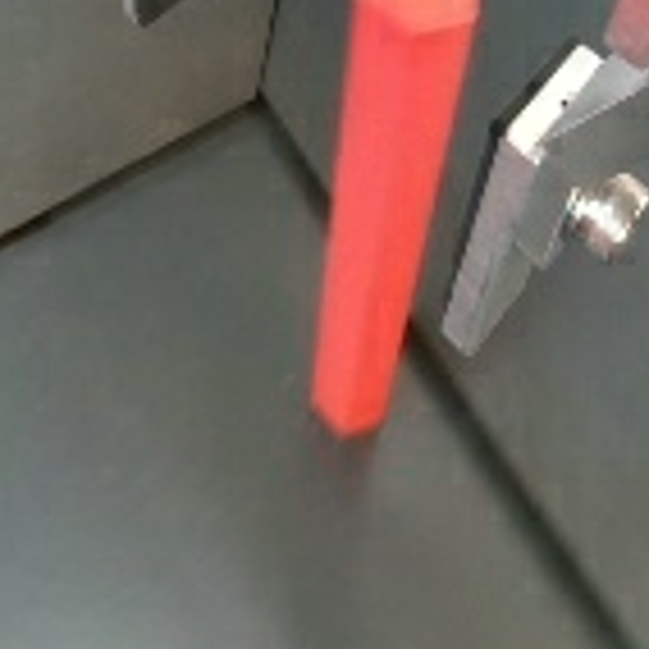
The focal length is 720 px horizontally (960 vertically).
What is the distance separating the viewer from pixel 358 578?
0.883 feet

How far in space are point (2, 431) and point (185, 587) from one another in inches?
3.54

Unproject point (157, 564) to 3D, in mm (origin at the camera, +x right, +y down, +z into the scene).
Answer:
(-62, 66, 264)

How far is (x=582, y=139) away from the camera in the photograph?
0.103m

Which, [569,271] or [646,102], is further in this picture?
[569,271]

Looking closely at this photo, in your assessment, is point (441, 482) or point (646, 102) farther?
point (441, 482)

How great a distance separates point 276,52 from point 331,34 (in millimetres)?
33

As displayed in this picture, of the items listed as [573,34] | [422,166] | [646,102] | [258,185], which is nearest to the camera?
[646,102]

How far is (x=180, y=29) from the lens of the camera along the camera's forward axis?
13.30 inches

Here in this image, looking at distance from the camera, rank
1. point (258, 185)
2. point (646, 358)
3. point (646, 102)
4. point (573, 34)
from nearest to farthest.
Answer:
point (646, 102) < point (646, 358) < point (573, 34) < point (258, 185)

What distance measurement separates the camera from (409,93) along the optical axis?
182 mm

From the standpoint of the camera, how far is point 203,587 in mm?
262

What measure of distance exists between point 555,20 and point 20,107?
0.752 ft

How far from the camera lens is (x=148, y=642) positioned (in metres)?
0.251

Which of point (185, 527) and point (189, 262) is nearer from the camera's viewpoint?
point (185, 527)

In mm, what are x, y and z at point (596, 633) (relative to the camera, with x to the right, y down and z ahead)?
(96, 82, 269)

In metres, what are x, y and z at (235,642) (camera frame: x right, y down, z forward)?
(-0.032, 0.084, 0.255)

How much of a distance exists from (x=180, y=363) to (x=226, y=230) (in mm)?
58

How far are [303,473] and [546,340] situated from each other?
0.327 ft

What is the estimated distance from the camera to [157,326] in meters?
0.308

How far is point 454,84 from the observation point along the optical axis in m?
0.187

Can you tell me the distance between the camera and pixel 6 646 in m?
0.245

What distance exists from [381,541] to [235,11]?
20.4 cm
